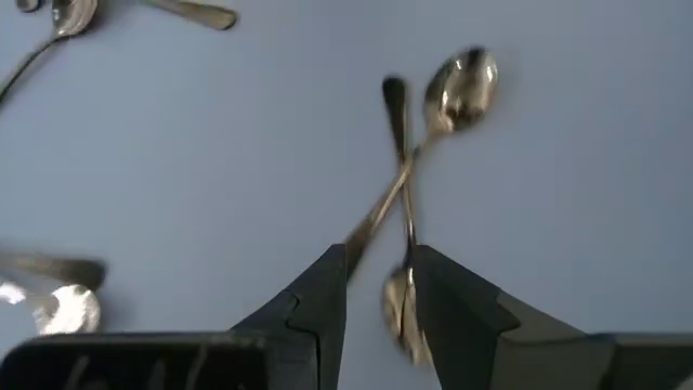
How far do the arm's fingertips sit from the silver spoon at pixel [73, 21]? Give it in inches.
Approximately 10.8 in.
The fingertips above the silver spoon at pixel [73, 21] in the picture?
No.
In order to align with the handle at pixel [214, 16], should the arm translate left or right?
Left, no doubt.
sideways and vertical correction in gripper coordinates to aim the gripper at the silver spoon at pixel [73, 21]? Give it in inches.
Shift 7.9 in left and 3.5 in up.
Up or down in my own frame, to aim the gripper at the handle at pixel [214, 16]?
It's up in the gripper's frame.
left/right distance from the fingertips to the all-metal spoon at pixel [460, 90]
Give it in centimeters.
Should be 5.6 cm right.
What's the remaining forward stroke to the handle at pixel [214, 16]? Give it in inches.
6.9 in ahead.
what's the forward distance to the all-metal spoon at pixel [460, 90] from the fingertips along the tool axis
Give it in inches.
Roughly 4.8 in ahead of the tips.
